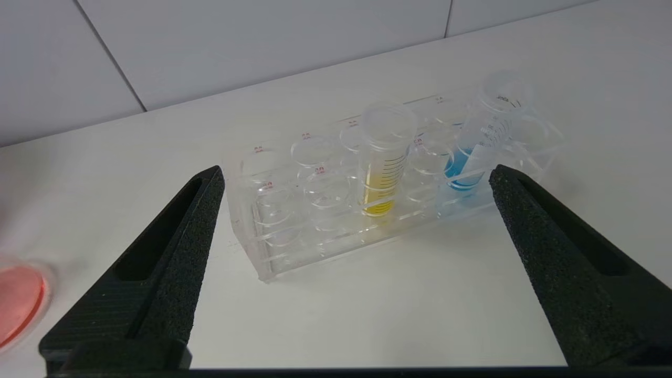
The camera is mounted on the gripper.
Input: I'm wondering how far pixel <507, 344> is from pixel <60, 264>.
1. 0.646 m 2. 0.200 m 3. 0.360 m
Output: 3
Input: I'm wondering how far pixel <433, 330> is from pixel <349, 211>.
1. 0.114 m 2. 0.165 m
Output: 1
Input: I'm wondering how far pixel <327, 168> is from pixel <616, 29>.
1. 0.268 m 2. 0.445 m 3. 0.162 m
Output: 2
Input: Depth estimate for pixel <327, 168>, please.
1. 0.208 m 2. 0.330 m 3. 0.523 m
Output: 2
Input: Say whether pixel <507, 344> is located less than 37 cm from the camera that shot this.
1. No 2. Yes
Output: 2
